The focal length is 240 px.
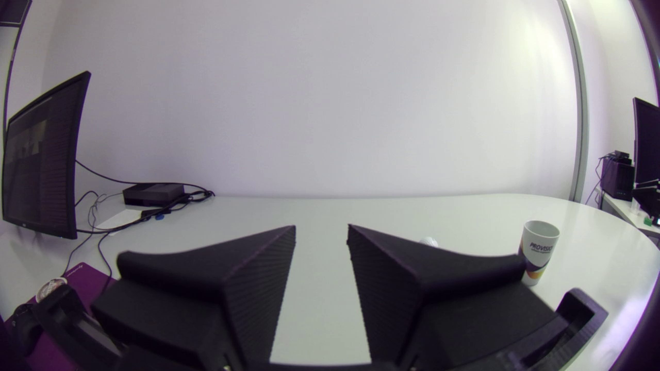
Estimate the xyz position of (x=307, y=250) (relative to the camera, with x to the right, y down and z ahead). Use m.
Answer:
(-0.026, 0.166, 0.459)

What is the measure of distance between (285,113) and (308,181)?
0.239 metres

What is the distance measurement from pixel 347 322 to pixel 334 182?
547 mm

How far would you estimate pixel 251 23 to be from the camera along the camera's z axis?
2.223 ft

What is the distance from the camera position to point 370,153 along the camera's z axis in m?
0.762

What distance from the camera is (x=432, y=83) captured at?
0.708 metres

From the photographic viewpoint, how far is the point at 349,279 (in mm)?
360

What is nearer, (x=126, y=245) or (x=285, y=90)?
(x=126, y=245)

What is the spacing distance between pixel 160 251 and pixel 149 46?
842 millimetres

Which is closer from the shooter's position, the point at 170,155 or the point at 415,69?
the point at 415,69

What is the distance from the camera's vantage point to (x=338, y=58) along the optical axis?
27.62 inches

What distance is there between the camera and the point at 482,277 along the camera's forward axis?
1.59 inches

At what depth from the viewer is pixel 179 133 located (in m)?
0.770

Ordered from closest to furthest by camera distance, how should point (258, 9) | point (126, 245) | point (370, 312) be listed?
point (370, 312)
point (126, 245)
point (258, 9)

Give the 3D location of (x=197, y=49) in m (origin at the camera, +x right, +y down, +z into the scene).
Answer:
(-0.456, -0.445, 0.703)

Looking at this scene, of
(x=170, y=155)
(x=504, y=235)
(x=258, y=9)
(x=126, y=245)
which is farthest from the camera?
(x=170, y=155)

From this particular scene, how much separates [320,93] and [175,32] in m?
0.657

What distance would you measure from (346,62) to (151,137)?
0.811 metres

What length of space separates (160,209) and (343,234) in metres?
0.559

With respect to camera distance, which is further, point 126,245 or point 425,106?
point 425,106

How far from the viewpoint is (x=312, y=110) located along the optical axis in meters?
0.739

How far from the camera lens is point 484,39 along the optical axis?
0.656 m

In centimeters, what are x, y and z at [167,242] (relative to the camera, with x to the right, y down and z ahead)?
(-35.7, 17.5, 44.7)
